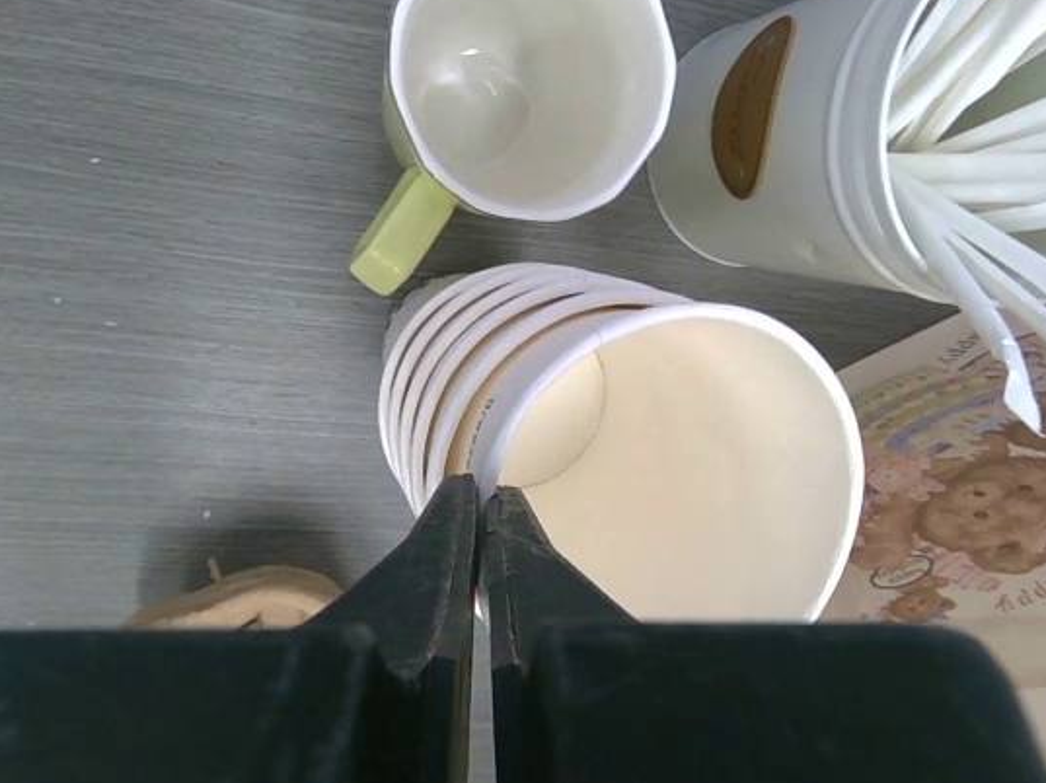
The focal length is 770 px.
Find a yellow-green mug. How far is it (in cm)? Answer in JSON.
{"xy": [532, 61], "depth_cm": 29.8}
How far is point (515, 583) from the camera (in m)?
0.09
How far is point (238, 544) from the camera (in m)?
0.35
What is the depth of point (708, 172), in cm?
28.6
